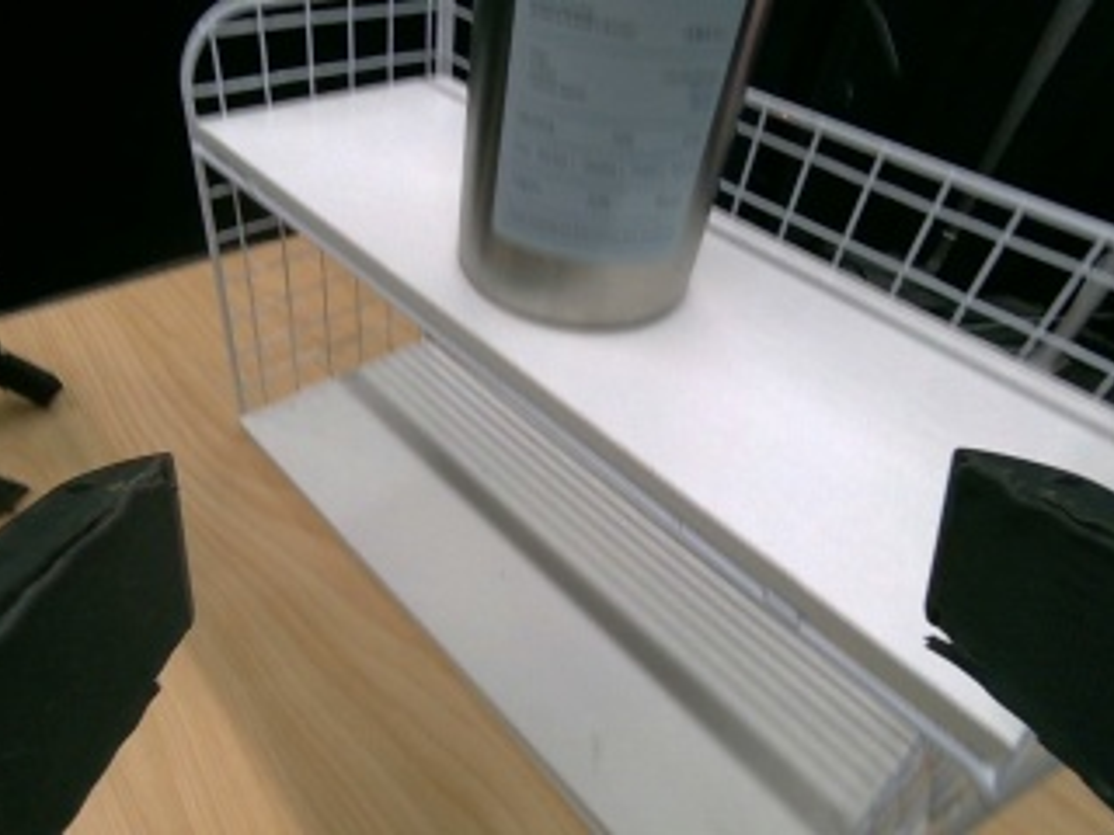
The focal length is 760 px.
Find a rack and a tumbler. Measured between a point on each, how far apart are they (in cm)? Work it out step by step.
Rack: at (833, 436), depth ≈ 23.1 cm
Tumbler: at (607, 140), depth ≈ 21.4 cm
Offset in the image plane ≈ 11.1 cm
Depth offset = 23.1 - 21.4 = 1.7 cm
Total distance = √(offset in the image plane² + depth offset²) = √(11.1² + 1.7²) = 11.2 cm
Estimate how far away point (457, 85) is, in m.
0.419
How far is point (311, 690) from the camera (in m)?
0.366
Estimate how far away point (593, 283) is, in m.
0.245
